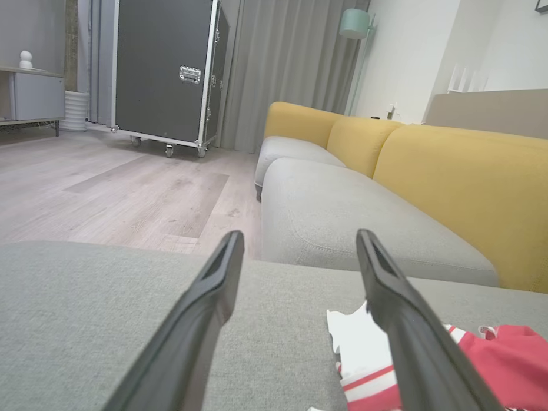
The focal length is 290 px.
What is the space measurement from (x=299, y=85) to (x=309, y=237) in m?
3.120

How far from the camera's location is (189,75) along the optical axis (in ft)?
7.593

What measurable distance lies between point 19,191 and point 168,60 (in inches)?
56.09

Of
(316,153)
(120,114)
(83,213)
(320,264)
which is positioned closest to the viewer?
(320,264)

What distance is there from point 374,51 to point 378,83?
1.489ft

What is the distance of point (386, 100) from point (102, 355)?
8.446 ft

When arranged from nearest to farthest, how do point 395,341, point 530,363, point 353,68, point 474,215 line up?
point 395,341, point 530,363, point 474,215, point 353,68

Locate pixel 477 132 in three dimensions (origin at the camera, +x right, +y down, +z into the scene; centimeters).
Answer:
(74.8, -27.0, 100.0)

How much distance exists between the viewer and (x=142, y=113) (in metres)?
2.384

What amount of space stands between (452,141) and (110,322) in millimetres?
1182

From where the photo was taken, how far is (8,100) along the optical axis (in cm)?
195.0

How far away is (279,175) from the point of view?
3.948 ft

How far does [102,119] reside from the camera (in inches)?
130.15

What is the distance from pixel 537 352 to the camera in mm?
236

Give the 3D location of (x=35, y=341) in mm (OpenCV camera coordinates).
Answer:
(-188, 107, 229)

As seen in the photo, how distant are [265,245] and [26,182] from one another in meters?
1.341

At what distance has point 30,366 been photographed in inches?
8.17

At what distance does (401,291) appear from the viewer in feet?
0.244

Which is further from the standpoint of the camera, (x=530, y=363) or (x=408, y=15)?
(x=408, y=15)

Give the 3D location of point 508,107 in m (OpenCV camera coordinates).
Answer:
(1.003, -0.423, 1.142)

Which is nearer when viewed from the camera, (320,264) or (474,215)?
(320,264)

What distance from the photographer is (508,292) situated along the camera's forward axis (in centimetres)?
46.6

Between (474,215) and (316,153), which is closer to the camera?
(474,215)
